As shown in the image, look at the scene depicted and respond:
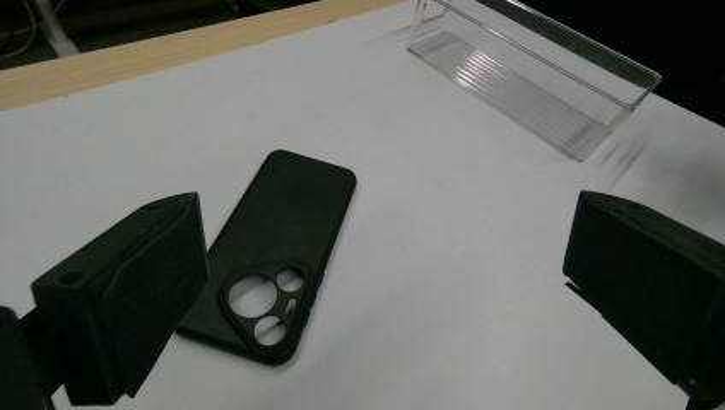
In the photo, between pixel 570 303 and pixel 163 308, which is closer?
pixel 163 308

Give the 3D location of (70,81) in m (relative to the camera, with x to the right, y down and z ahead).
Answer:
(-0.292, -0.124, 0.370)

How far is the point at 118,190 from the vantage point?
0.895 feet

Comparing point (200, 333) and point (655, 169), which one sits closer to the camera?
point (200, 333)

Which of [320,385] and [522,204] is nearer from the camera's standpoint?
[320,385]

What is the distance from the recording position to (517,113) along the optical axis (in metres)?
0.418

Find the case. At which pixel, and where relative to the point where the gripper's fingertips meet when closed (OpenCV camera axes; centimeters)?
[276,240], offset (-6.9, 1.8, 14.4)

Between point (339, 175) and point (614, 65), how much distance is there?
325mm

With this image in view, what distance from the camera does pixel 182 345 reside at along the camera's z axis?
21.3cm

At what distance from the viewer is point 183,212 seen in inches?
3.12

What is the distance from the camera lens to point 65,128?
0.996ft

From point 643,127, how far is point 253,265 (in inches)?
19.01

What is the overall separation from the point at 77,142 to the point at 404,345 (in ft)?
0.977

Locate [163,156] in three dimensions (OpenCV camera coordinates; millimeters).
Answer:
(-161, -39, 300)

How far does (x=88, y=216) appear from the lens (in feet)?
0.838

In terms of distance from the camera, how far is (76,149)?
291mm

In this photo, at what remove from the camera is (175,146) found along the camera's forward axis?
1.016 ft

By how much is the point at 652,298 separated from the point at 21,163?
374mm
